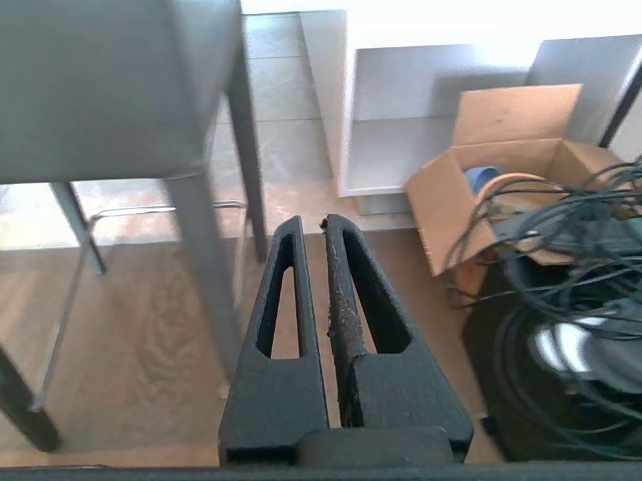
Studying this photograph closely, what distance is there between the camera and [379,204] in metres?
1.070

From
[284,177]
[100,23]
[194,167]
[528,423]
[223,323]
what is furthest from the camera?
[284,177]

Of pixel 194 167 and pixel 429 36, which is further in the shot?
pixel 429 36

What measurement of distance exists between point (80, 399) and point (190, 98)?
66.3 cm

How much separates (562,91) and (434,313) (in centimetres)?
48.5

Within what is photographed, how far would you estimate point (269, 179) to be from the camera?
1202 mm

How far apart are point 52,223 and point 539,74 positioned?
1.283 meters

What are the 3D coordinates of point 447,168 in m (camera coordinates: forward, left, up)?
(0.872, -0.244, 0.141)

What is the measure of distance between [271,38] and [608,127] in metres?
1.509

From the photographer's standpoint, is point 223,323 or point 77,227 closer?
point 223,323

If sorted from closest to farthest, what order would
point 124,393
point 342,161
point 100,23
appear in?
point 100,23 < point 124,393 < point 342,161

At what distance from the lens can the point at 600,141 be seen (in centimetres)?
92.8

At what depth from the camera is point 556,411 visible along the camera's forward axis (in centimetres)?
52.9

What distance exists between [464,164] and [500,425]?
20.22 inches

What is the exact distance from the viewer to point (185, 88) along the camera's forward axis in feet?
0.992

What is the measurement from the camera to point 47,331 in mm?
827

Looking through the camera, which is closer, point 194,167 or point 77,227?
point 194,167

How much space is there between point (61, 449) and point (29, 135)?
23.55 inches

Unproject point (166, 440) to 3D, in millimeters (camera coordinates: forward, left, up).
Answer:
(686, 256, -330)

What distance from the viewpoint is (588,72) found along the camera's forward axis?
943 mm

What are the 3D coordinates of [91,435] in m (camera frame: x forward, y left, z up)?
(0.685, 0.385, -0.328)

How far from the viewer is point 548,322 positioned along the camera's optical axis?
0.530 m

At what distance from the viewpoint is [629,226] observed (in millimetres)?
590
